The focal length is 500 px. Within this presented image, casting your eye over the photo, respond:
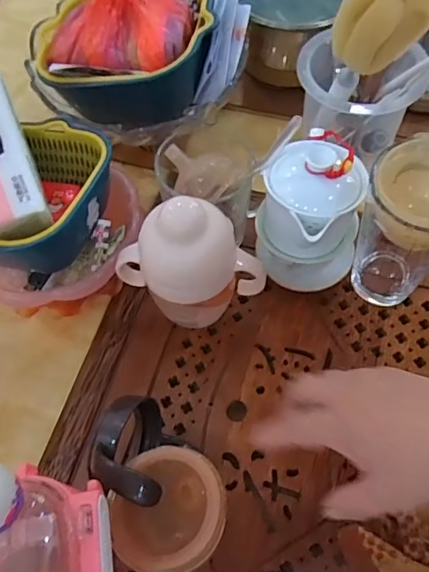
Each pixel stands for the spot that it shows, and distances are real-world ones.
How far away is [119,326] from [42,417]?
10.7 cm

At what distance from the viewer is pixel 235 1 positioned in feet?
1.769

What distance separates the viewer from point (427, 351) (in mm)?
453

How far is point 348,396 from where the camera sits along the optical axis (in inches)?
11.94

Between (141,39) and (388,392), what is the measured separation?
40.0 centimetres

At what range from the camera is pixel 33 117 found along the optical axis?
24.56 inches

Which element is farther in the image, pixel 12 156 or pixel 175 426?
pixel 175 426

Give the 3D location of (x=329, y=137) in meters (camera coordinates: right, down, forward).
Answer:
(0.100, -0.128, 0.439)

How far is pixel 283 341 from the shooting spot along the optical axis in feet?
1.537

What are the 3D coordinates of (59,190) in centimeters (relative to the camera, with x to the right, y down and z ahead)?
(-14.7, -9.0, 48.2)

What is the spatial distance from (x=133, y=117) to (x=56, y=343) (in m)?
0.254

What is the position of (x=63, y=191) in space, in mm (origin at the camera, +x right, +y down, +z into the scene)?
(-145, -90, 483)

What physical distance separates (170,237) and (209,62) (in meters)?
0.247

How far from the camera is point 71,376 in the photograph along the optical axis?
47.0 centimetres

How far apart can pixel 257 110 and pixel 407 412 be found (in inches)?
17.51

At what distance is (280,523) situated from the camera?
0.391m

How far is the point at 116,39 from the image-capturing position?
1.669 feet

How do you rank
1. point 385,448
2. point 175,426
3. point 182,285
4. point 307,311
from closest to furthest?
point 385,448
point 182,285
point 175,426
point 307,311

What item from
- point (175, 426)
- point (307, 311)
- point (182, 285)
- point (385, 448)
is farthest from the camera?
point (307, 311)

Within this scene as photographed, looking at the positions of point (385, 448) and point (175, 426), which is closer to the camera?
point (385, 448)

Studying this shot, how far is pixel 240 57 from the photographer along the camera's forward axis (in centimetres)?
54.3

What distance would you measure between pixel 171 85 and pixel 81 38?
0.097m
